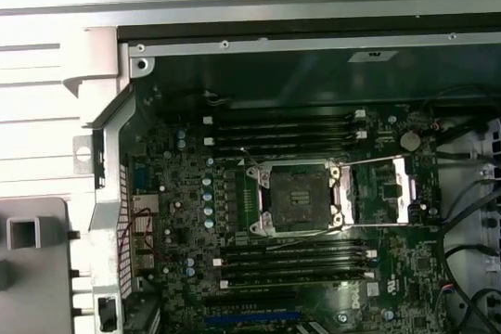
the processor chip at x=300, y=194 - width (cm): 6.0
